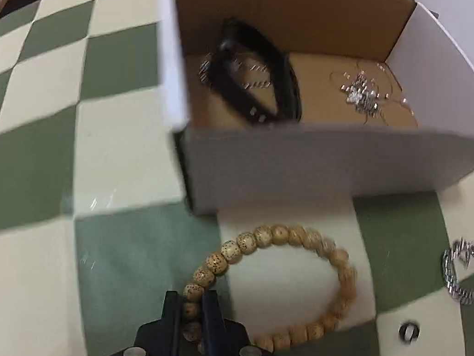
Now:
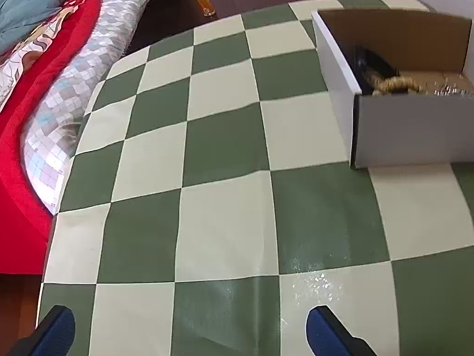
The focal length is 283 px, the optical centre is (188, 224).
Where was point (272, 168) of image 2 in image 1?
[77, 213]
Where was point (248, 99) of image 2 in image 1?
[66, 100]
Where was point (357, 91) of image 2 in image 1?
[179, 121]
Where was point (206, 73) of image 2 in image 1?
[31, 61]
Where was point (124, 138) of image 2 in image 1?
out of view
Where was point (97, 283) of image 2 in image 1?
out of view
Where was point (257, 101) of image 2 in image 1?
[75, 103]
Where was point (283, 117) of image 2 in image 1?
[104, 128]
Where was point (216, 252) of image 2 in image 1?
[19, 331]
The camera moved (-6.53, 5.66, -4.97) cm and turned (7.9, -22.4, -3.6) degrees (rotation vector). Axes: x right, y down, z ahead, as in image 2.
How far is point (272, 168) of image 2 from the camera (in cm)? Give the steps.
Match in image 1: (77, 213)
Lens distortion: too large to triangulate
Depth ≈ 21.0 cm
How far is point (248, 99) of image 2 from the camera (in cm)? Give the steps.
Match in image 1: (66, 100)
Lens distortion: too large to triangulate
Depth ≈ 25.2 cm
